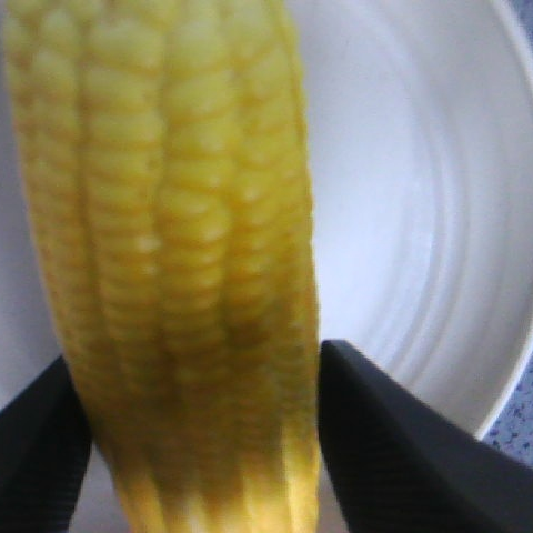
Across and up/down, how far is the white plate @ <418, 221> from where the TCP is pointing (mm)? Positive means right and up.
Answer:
[62, 20]
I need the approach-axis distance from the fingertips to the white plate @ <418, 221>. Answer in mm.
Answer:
47
